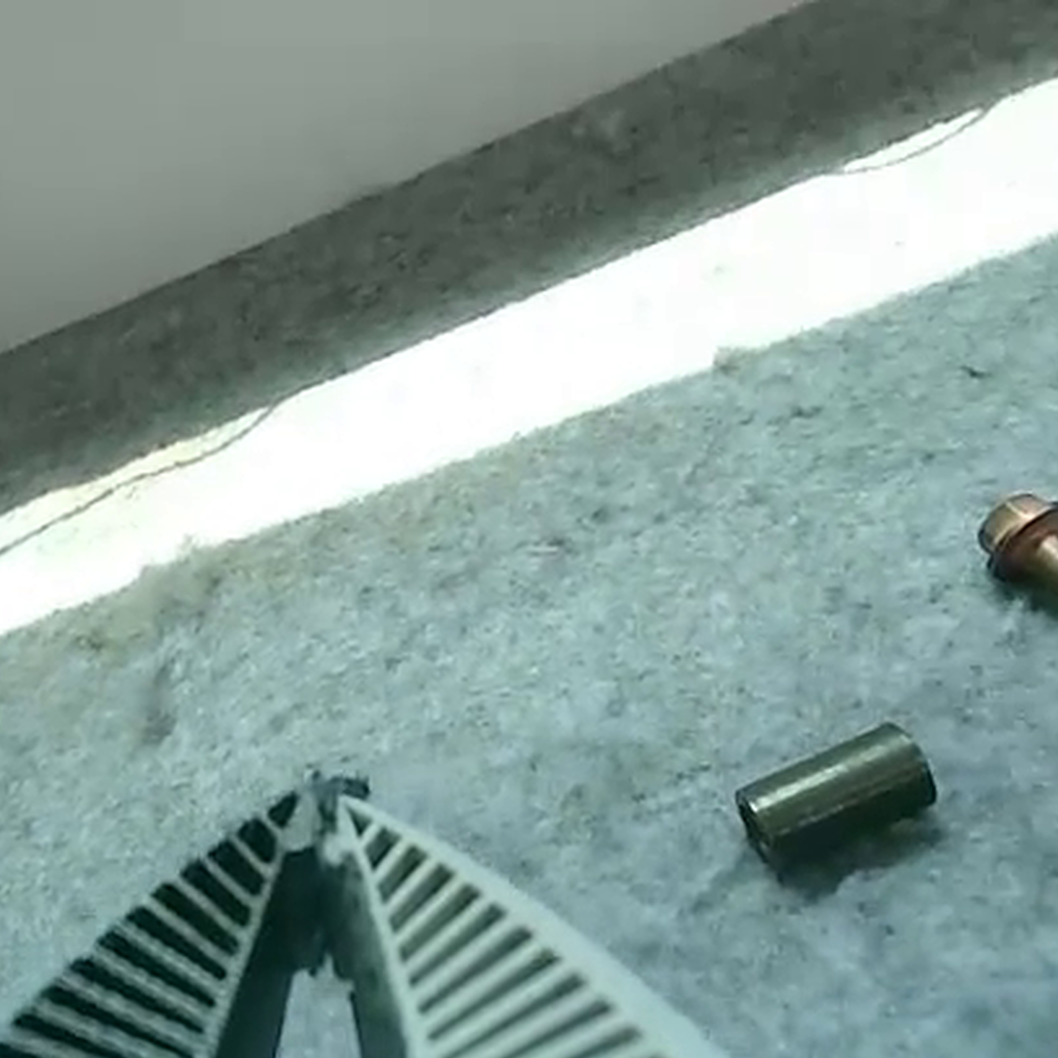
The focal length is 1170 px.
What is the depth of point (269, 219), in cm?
47.1
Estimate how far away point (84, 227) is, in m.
0.46
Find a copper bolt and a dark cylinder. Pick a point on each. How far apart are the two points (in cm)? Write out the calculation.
Copper bolt: at (1025, 531), depth ≈ 25.2 cm
Dark cylinder: at (869, 781), depth ≈ 23.0 cm
Difference in the image plane ≈ 6.6 cm
Depth difference = 25.2 - 23.0 = 2.2 cm
Distance = √(difference in the image plane² + depth difference²) = √(6.6² + 2.2²) = 7.0 cm
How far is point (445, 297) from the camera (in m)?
0.41
